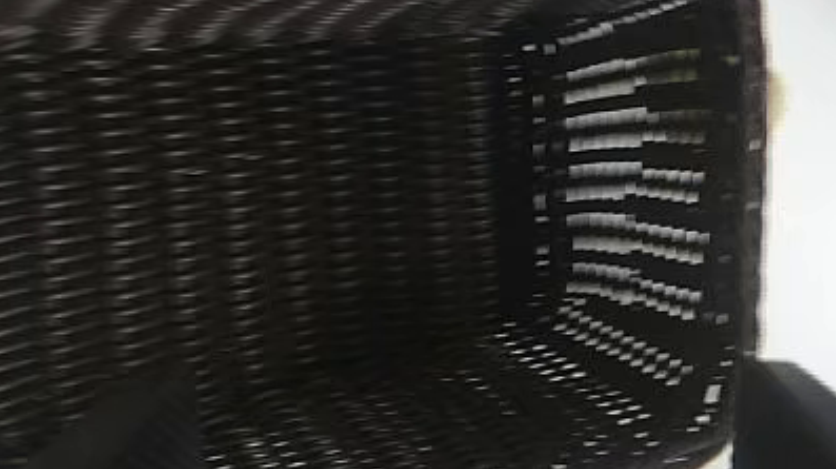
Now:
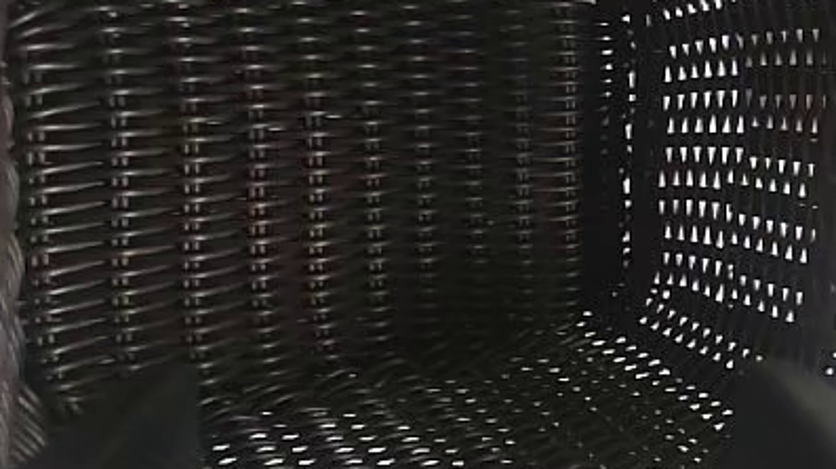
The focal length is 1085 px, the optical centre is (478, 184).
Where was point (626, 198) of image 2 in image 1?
[537, 215]
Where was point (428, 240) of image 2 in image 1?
[349, 266]
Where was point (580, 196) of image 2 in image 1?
[493, 215]
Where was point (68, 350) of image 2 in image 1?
[5, 389]
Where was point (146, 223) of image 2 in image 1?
[74, 268]
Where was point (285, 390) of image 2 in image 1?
[214, 414]
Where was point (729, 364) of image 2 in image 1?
[638, 362]
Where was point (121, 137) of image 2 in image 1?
[45, 191]
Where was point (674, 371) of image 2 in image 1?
[588, 372]
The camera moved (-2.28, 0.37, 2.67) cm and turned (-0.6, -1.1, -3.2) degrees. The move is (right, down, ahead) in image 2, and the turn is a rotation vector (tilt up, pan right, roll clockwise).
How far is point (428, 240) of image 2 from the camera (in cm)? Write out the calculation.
In image 1: (349, 266)
Lens distortion: small
Corrected for the turn = (349, 266) rotated by (0.6, 1.1, 3.2) degrees = (366, 248)
Disparity in x = 366 − 428 = -62 px
Pixels from centre = 366 − 478 = -112 px
Depth = (focal length × move right − pixels from centre × move ahead) / disparity = (1085 × (-2.28) − (-112) × 2.67) / (-62) = (-2473.8 − (-299.04)) / (-62) = -2174.76 / (-62) = 35.1 cm
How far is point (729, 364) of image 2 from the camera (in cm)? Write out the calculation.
In image 1: (638, 362)
Lens distortion: small
Corrected for the turn = (638, 362) rotated by (0.6, 1.1, 3.2) degrees = (649, 360)
Disparity in x = 649 − 729 = -80 px
Pixels from centre = 649 − 478 = 171 px
Depth = (focal length × move right − pixels from centre × move ahead) / disparity = (1085 × (-2.28) − 171 × 2.67) / (-80) = (-2473.8 − 456.57) / (-80) = -2930.37 / (-80) = 36.6 cm
